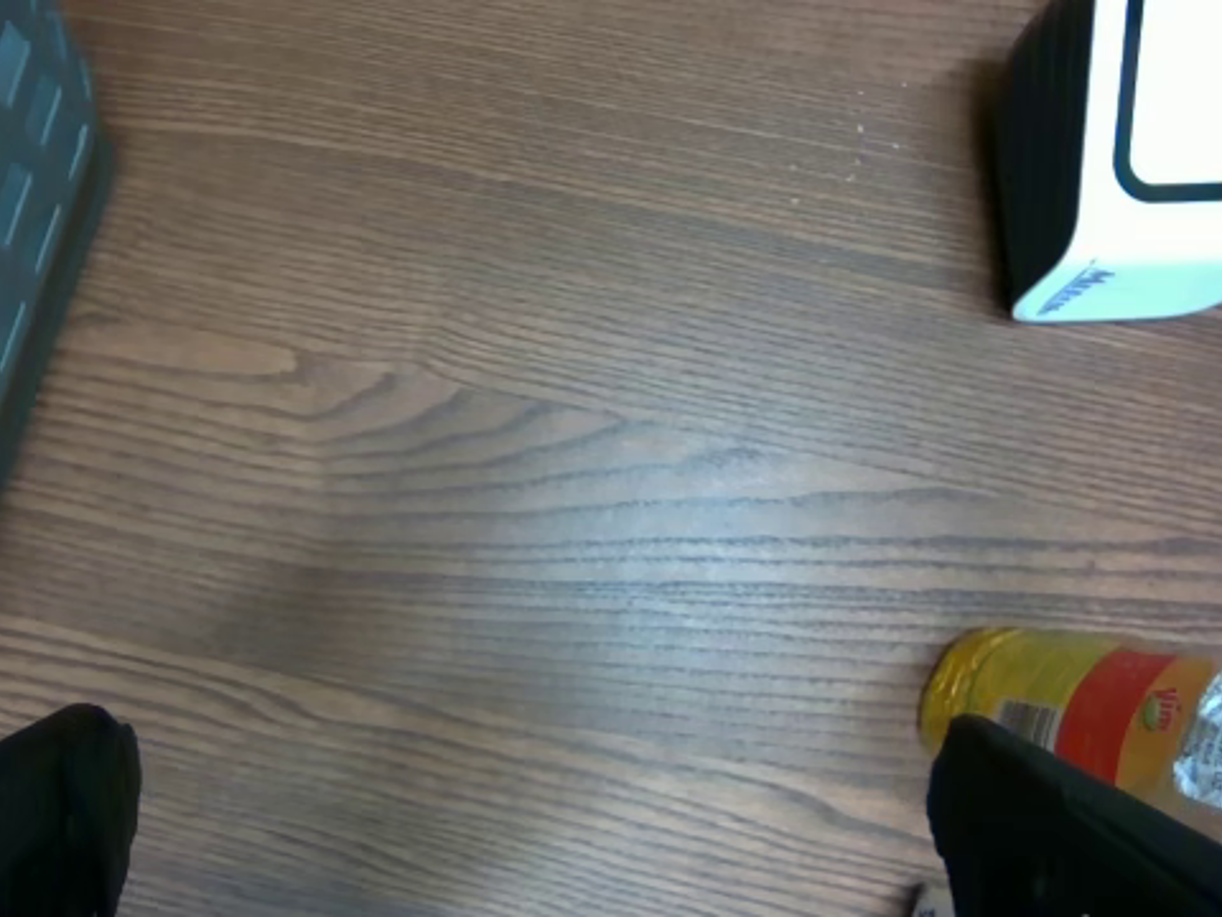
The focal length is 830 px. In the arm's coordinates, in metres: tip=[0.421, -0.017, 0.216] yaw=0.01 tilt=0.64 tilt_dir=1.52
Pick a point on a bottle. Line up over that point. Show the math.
Bottle: pixel (1200, 727)
Spot straight below the gripper: (497, 657)
Offset right in the picture ≈ 0.170 m
Offset up in the picture ≈ -0.011 m
Picture right, in the arm's axes = (cos(yaw), sin(yaw)) = (cos(0.01), sin(0.01)) = (1.000, 0.010)
Picture up, in the arm's axes = (-sin(yaw), cos(yaw)) = (-0.010, 1.000)
Move = offset right · picture right + offset up · picture up = 0.170 · (1.000, 0.010) + (-0.011) · (-0.010, 1.000) = (0.170, -0.009) m
Target = tip + move = (0.421, -0.017) + (0.170, -0.009) = (0.591, -0.026) m
Length of the move = √(0.170² + (-0.009)²) = 0.170 m
Lined up to begin with (within 0.02 m)? 0.170 ≥ 0.02, so no
